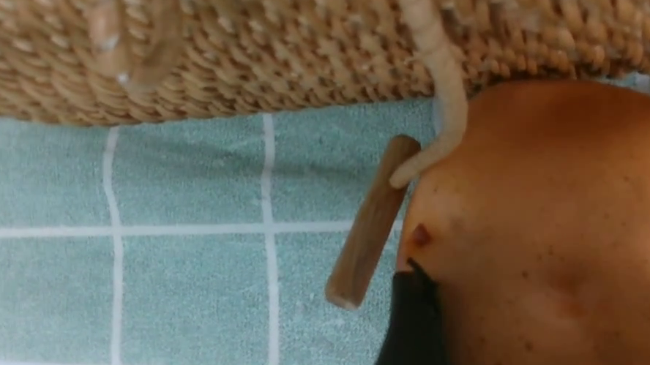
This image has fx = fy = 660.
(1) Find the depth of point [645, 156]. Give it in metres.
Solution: It's 0.099 m away.
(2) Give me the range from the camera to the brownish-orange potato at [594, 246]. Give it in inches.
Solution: Roughly 3.8 in.
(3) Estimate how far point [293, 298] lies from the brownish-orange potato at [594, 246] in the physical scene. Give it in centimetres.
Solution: Close to 8.5 cm.
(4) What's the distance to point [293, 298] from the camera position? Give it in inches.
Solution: It's 6.5 in away.
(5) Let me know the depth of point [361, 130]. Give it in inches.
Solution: Depth: 6.3 in.
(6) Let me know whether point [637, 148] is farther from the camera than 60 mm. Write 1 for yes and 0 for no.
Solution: 1
